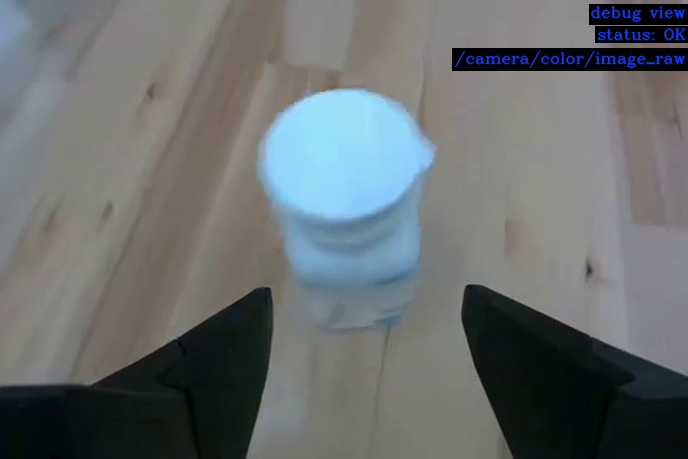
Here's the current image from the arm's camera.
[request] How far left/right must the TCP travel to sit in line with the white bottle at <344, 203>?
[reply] 0.7 centimetres to the left.
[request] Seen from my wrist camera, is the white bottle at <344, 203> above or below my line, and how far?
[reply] 3.1 centimetres up.
